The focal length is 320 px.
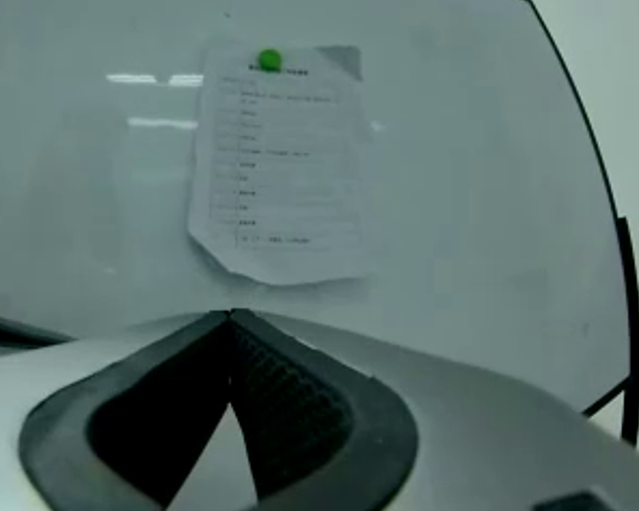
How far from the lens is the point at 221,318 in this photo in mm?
108

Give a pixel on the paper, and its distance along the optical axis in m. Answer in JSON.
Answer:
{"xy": [283, 167], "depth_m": 0.351}

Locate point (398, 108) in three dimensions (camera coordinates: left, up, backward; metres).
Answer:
(-0.116, 0.193, -0.424)

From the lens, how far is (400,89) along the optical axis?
0.431m

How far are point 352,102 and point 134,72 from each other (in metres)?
0.281

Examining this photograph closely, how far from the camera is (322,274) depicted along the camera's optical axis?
13.91 inches

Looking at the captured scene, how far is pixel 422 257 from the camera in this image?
41.0cm

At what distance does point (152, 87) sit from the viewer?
0.301m

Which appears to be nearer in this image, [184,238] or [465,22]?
[184,238]

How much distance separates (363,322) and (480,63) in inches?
19.20

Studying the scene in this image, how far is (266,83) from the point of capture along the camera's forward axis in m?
0.355

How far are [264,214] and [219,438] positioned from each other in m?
0.230

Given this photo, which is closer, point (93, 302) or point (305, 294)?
point (93, 302)

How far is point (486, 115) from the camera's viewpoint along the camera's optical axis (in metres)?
0.493

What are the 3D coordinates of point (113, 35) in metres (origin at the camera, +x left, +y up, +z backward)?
(0.249, 0.265, -0.283)

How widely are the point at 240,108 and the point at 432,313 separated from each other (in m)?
0.332

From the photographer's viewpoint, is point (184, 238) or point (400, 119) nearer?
point (184, 238)

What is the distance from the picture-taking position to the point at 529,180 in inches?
20.12
